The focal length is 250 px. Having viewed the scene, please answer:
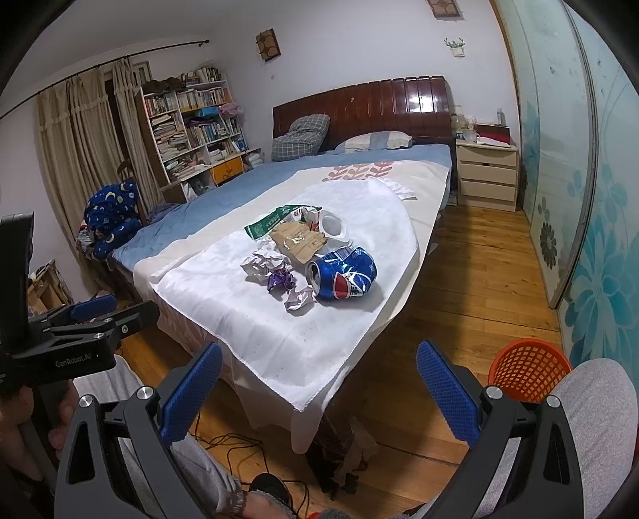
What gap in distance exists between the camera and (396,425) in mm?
619

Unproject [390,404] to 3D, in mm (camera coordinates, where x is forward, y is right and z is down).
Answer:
(685, 225, 416)

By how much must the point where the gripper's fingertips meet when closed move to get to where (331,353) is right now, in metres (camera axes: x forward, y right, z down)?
(0.176, 0.014, 0.066)

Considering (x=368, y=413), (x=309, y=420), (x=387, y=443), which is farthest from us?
(x=368, y=413)

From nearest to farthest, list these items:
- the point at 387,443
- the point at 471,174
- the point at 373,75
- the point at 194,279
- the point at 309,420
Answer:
the point at 309,420 < the point at 194,279 < the point at 387,443 < the point at 471,174 < the point at 373,75

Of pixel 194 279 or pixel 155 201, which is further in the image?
pixel 155 201

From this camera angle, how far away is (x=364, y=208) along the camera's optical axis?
2.170ft

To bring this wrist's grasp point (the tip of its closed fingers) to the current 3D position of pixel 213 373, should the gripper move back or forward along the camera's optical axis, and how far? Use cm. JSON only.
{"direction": "back", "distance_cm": 1.9}

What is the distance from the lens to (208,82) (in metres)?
2.121

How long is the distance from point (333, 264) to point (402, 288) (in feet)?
0.471

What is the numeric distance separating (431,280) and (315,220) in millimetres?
845

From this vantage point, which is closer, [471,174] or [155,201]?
[471,174]

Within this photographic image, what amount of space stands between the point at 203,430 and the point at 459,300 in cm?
116.1

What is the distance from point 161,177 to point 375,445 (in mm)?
2825

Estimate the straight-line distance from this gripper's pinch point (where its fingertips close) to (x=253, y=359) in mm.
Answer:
227

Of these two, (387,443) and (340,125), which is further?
(340,125)

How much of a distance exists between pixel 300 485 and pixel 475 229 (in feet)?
5.416

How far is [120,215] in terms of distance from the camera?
1.494m

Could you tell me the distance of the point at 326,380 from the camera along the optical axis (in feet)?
0.914

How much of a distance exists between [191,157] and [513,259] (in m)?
3.049

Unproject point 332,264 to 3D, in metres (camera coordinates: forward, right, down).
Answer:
(0.365, 0.018, -0.015)

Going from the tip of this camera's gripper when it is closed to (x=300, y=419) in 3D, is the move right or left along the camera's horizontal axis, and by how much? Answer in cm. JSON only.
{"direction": "left", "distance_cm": 2.6}

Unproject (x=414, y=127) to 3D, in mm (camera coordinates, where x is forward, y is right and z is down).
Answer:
(1665, 783, -1219)

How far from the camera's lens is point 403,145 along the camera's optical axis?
1.530 metres

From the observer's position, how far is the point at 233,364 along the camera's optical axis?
0.358 m

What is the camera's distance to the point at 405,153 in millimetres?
1409

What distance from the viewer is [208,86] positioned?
2176mm
